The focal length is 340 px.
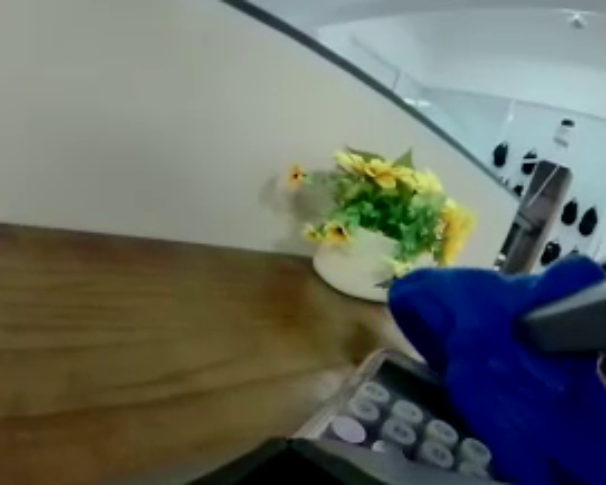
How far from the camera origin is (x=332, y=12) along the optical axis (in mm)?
2549

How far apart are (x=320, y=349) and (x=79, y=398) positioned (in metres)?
0.173

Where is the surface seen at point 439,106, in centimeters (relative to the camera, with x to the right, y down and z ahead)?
(162.2, -163.9, 380.8)

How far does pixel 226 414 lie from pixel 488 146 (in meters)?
3.949

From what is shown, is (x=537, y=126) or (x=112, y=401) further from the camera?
(x=537, y=126)

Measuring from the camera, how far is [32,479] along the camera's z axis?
0.270ft

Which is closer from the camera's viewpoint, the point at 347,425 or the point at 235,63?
the point at 347,425

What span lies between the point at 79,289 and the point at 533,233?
1627 mm

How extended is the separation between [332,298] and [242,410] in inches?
8.41

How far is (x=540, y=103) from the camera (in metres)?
2.981

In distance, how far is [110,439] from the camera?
11.5cm

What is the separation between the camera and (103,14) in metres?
0.246

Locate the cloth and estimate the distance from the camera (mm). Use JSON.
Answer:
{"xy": [522, 376], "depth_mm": 158}

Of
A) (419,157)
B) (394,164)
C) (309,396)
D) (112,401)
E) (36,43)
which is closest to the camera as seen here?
(112,401)

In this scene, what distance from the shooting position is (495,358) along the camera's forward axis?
0.171 metres

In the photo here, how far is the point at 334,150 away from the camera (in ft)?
1.488

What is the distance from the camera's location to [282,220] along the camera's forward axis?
44.3 centimetres

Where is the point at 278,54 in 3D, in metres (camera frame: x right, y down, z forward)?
(-0.026, -0.213, 0.360)
